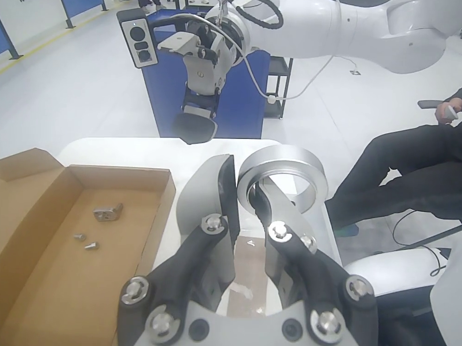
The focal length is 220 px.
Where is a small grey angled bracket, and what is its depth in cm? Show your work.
Position in the image: (107, 212)
Edge pixels: (95, 217), (121, 211)
Span in the image = √((121 − 95)² + (217 − 211)²) = 27 px
Real span ≈ 4.9 cm
Depth = focal length × real span / span in the image = 220 × 4.9 / 27 = 39.9 cm
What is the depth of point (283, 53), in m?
0.38
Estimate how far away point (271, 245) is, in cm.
8.8
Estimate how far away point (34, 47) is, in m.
3.01
